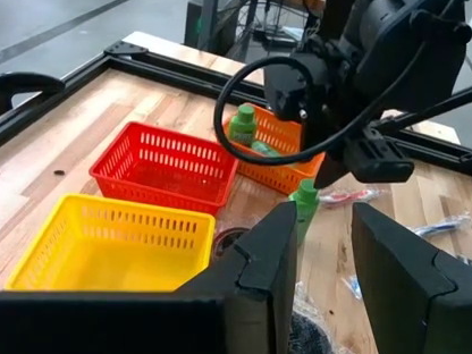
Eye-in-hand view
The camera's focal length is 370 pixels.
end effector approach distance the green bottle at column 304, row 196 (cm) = 28
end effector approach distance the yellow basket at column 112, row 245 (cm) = 24
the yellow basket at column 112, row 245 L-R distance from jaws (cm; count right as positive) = -20
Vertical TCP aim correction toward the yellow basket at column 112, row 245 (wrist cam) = down
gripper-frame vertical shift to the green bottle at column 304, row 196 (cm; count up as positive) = -12
